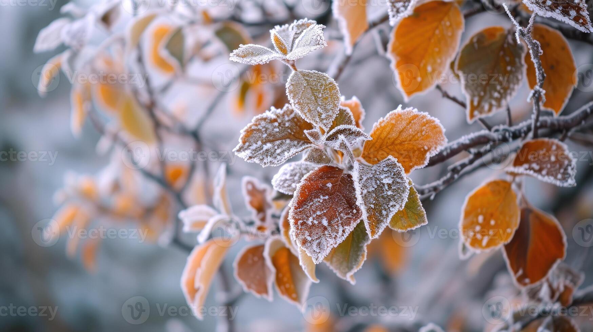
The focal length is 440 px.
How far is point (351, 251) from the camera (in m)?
0.222
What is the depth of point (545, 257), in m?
0.281
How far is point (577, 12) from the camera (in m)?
0.212
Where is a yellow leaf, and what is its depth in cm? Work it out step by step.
Location: (490, 70)
Opposite edges: (472, 121), (500, 26)
Apparent span = sqrt((500 - 472)**2 + (121 - 26)**2) = 99 px
Actual span ~ 5.8 cm
Depth = focal length * actual span / apparent span = 440 * 5.8 / 99 = 25.8 cm
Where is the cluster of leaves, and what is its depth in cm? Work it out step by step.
Location: (326, 173)
Opposite edges: (300, 303), (321, 26)
Apparent span = sqrt((321 - 300)**2 + (303 - 26)**2) = 278 px
Actual span ~ 12.5 cm
Depth = focal length * actual span / apparent span = 440 * 12.5 / 278 = 19.8 cm
